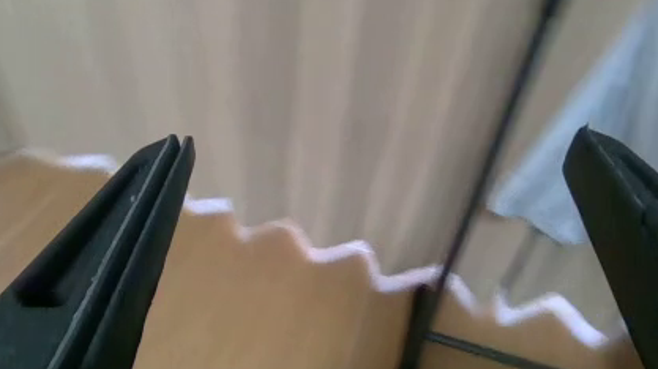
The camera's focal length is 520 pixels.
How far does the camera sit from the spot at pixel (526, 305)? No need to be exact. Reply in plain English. Its depth is about 1.21m.
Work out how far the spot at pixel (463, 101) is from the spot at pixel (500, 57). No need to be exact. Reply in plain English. They're about 0.10m apart.
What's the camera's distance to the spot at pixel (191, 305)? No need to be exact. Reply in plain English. Somewhere near 1.21m.
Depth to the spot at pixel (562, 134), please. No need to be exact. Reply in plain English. Somewhere near 0.82m.
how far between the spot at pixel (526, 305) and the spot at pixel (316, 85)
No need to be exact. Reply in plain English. Somewhere around 0.71m.
